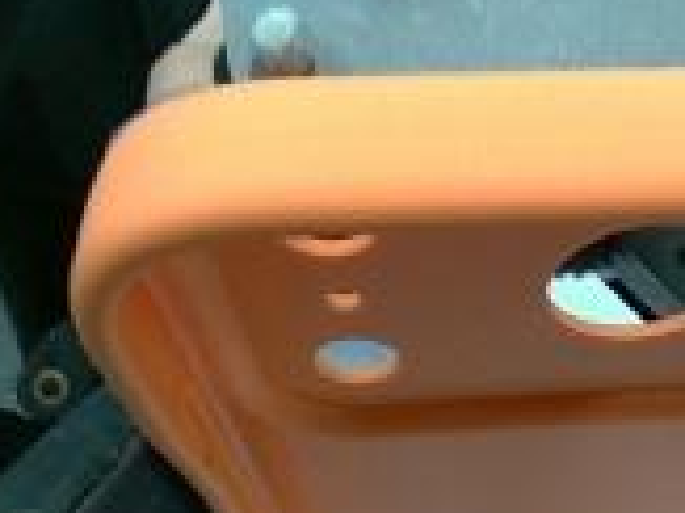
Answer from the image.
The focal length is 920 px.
Q: Pixel (317, 39) and pixel (426, 292): distance, in millimetres? A rough figure will do. Answer in JSON.
A: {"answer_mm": 46}
Q: Check whether the distance from the camera to pixel (233, 456) is below 200 mm. Answer in JSON.
A: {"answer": true}
Q: Looking at this photo, is pixel (426, 292) or the matte orange phone case @ (603, 485) farther from where the picture was taken? Answer in JSON.
A: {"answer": "matte orange phone case @ (603, 485)"}
Q: I want the one farther from the camera, pixel (355, 489) or pixel (94, 132). Answer in JSON.
A: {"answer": "pixel (94, 132)"}
Q: Distance of pixel (489, 485) from the lens, in millimetres? A rough figure will do. Answer in JSON.
A: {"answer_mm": 84}
Q: Estimate how far from the lens pixel (317, 39) is. Report lengths in millimetres. A rough figure will do. Answer in JSON.
A: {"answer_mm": 100}
Q: Looking at this photo, what's the depth of pixel (178, 494), in millimetres? A rough figure will do. Answer in JSON.
A: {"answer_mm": 85}
Q: Determine the distance from the matte orange phone case @ (603, 485) to pixel (489, 485). Report lengths in millimetres. A rough figure will do. Answer in JSON.
A: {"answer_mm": 11}
